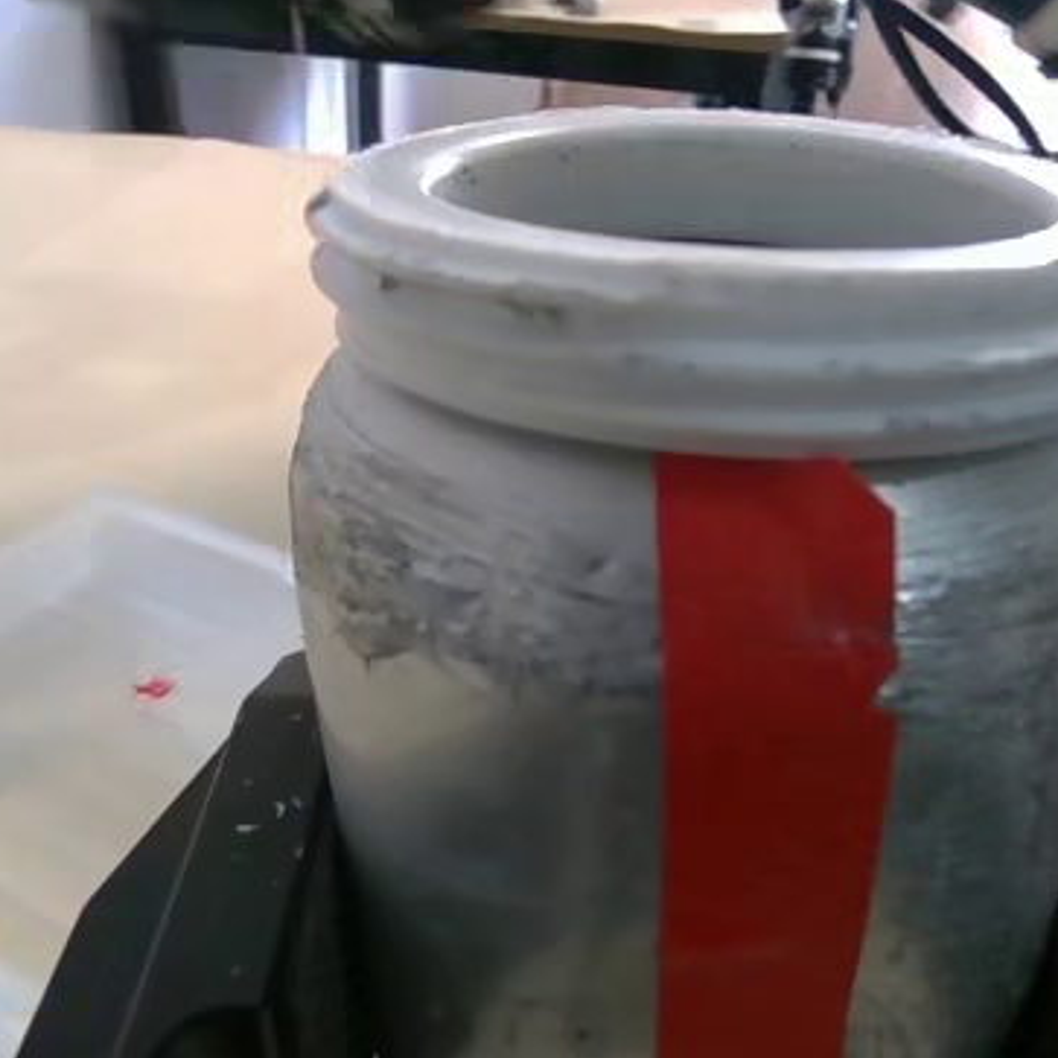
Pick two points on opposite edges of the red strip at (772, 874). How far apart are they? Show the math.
True span ~ 1.0 cm
Endpoints: (665, 873), (872, 876)
Apparent span = sqrt((872 - 665)**2 + (876 - 873)**2) = 207 px
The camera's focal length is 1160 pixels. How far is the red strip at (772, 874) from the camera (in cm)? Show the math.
Distance from the camera = focal length * true span / apparent span = 1160 * 1.0 / 207 = 5.6 cm
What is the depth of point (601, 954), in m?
0.058
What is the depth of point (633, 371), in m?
0.052
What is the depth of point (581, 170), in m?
0.073
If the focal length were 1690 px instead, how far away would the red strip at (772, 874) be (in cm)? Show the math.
Distance from the camera = focal length * true span / apparent span = 1690 * 1.0 / 207 = 8.2 cm
